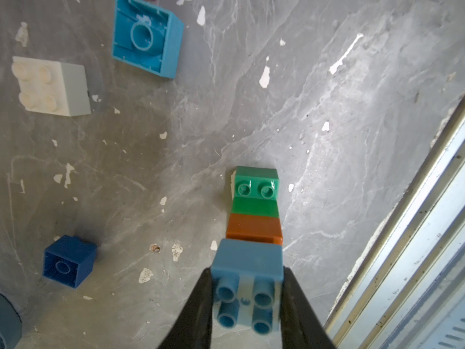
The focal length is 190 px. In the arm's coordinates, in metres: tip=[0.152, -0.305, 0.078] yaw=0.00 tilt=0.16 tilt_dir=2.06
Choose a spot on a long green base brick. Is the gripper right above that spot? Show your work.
Long green base brick: pixel (254, 184)
Going straight down, the gripper lands at: (242, 279)
Offset right in the image ~ 0.004 m
Offset up in the image ~ 0.026 m
Image right, in the arm's axes = (cos(yaw), sin(yaw)) = (cos(0.00), sin(0.00)) = (1.000, 0.000)
Image up, in the arm's axes = (-sin(yaw), cos(yaw)) = (0.000, 1.000)
Move = offset right * image right + offset up * image up = 0.004 * (1.000, 0.000) + 0.026 * (0.000, 1.000) = (0.004, 0.026) m
Target = tip + move = (0.152, -0.305) + (0.004, 0.026) = (0.156, -0.279) m
Distance to move = sqrt(0.004**2 + 0.026**2) = 0.026 m
Lined up (within 0.02 m)? 0.026 >= 0.02, so no
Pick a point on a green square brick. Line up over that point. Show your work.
Green square brick: pixel (254, 209)
Going straight down, the gripper lands at: (242, 279)
Offset right in the image ~ 0.005 m
Offset up in the image ~ 0.016 m
Image right, in the arm's axes = (cos(yaw), sin(yaw)) = (cos(0.00), sin(0.00)) = (1.000, 0.000)
Image up, in the arm's axes = (-sin(yaw), cos(yaw)) = (0.000, 1.000)
Move = offset right * image right + offset up * image up = 0.005 * (1.000, 0.000) + 0.016 * (0.000, 1.000) = (0.005, 0.016) m
Target = tip + move = (0.152, -0.305) + (0.005, 0.016) = (0.157, -0.289) m
Distance to move = sqrt(0.005**2 + 0.016**2) = 0.017 m
Lined up already (within 0.02 m)? 0.017 < 0.02, so yes
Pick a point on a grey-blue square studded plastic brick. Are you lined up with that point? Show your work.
Grey-blue square studded plastic brick: pixel (248, 260)
Going straight down, the gripper lands at: (242, 279)
Offset right in the image ~ 0.003 m
Offset up in the image ~ 0.015 m
Image right, in the arm's axes = (cos(yaw), sin(yaw)) = (cos(0.00), sin(0.00)) = (1.000, 0.000)
Image up, in the arm's axes = (-sin(yaw), cos(yaw)) = (0.000, 1.000)
Move = offset right * image right + offset up * image up = 0.003 * (1.000, 0.000) + 0.015 * (0.000, 1.000) = (0.003, 0.015) m
Target = tip + move = (0.152, -0.305) + (0.003, 0.015) = (0.155, -0.290) m
Distance to move = sqrt(0.003**2 + 0.015**2) = 0.015 m
Lined up (within 0.02 m)? 0.015 < 0.02, so yes
